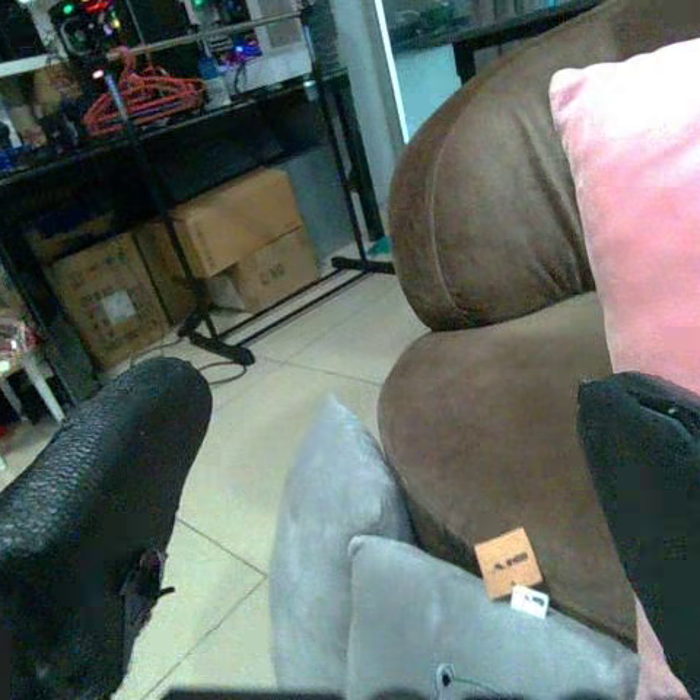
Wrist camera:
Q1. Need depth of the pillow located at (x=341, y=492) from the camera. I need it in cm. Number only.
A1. 62.2

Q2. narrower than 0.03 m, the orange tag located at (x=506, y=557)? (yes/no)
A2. No

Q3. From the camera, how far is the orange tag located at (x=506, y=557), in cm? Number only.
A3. 47.4

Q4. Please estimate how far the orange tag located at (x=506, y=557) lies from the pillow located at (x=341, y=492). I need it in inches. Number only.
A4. 7.8

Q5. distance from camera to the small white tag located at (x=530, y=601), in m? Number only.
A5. 0.437

